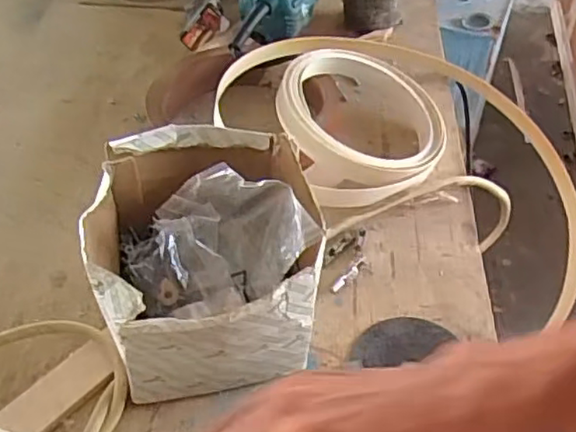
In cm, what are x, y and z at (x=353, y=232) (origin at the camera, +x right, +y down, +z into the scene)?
(5.6, 1.4, 53.8)

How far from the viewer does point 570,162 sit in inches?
70.66

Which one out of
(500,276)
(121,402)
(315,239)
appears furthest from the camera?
(500,276)

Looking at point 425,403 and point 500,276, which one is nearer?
point 425,403

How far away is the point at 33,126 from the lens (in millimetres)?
648

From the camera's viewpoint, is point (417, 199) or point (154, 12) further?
point (154, 12)

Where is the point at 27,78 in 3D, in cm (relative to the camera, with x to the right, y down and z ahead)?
(-29.6, -15.6, 71.3)

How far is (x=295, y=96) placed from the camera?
574 mm

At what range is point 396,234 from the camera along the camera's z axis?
0.545 m

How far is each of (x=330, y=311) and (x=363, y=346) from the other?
0.041 metres

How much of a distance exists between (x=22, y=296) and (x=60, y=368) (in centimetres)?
8.7

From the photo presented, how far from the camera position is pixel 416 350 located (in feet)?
1.520

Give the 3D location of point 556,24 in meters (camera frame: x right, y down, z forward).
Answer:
(0.946, -0.674, 2.209)

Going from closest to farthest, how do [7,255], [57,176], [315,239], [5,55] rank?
[315,239] → [7,255] → [57,176] → [5,55]

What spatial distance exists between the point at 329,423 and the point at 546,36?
7.399 feet

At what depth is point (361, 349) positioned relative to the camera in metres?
0.463

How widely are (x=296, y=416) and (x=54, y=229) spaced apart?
35.6cm

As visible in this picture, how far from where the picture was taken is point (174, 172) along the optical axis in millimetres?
451

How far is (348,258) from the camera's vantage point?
1.708 ft

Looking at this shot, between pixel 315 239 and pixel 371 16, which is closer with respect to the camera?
pixel 315 239

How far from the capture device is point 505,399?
26.5cm

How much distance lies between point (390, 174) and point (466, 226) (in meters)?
0.081

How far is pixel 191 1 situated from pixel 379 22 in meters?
0.242
